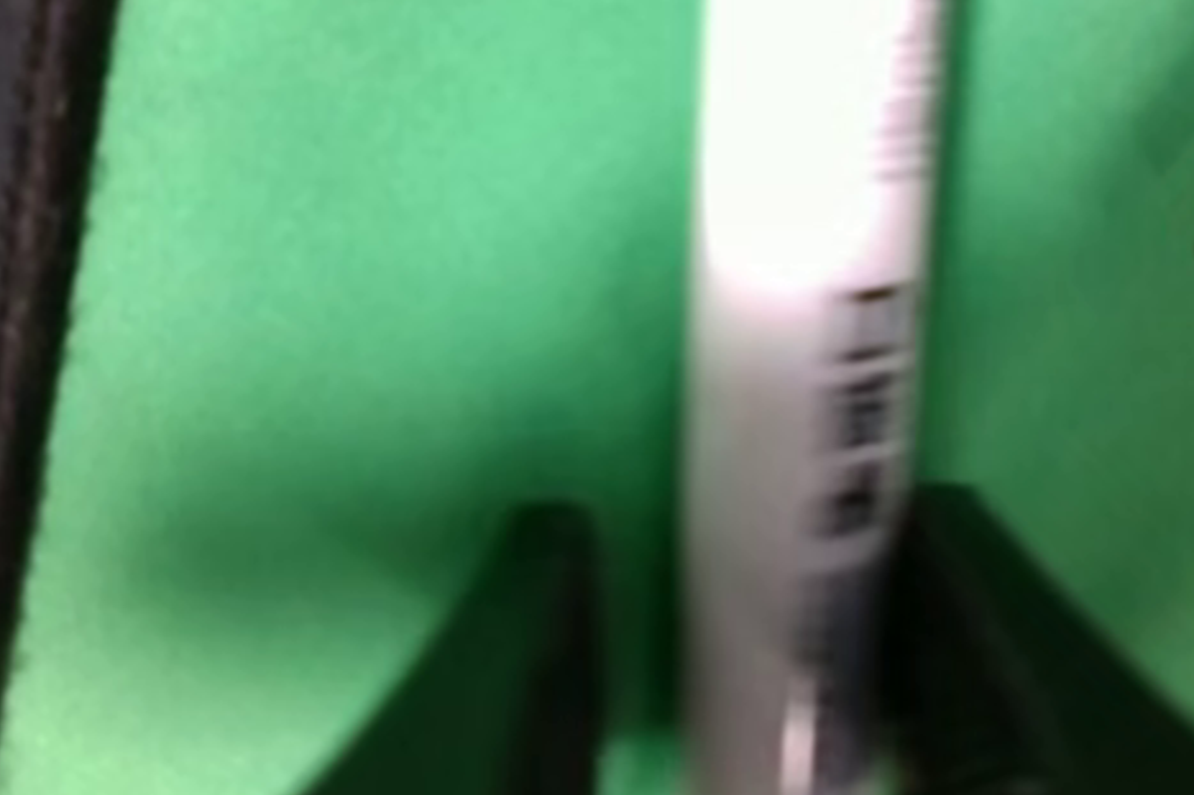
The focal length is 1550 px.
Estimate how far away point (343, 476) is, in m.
0.12
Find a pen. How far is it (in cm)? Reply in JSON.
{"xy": [837, 254], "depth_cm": 9.6}
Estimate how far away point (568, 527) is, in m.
0.12
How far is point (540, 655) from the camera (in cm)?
9.6
